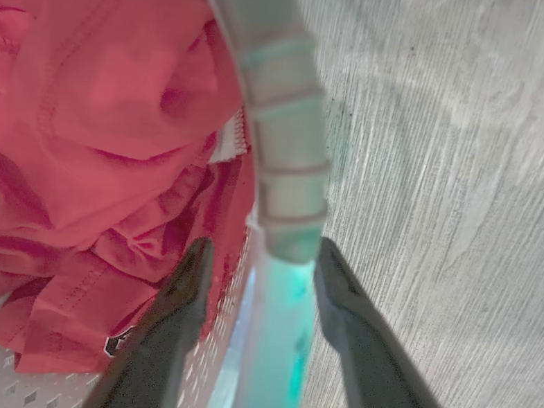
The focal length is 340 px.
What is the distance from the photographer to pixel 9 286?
193 millimetres

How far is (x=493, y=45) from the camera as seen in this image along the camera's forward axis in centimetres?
17.3

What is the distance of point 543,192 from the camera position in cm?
19.6

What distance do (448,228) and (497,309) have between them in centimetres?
6.8

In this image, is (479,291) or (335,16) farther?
(479,291)

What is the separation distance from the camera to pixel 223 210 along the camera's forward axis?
0.18 m

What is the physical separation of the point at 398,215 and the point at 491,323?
10.0 centimetres

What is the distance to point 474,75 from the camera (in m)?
0.18

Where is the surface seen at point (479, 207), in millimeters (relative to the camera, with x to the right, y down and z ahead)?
(121, 2, 203)

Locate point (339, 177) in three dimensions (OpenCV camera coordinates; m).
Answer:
(0.040, -0.016, 0.205)

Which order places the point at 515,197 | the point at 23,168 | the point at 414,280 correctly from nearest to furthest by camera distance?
1. the point at 23,168
2. the point at 515,197
3. the point at 414,280

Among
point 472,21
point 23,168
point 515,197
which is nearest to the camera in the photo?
point 23,168

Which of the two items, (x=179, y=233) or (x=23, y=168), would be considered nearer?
(x=23, y=168)

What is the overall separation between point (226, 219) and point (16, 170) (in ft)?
0.33

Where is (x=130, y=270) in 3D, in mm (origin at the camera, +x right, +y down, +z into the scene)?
(-77, 36, 183)

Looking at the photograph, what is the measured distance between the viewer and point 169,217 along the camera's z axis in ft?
0.56

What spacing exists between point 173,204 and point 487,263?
191mm

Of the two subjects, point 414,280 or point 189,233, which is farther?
point 414,280

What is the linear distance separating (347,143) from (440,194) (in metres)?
0.06

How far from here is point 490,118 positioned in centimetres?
18.5

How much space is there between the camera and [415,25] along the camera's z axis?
17.2cm

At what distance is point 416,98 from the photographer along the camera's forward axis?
0.606 ft

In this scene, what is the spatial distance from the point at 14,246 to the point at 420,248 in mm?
231
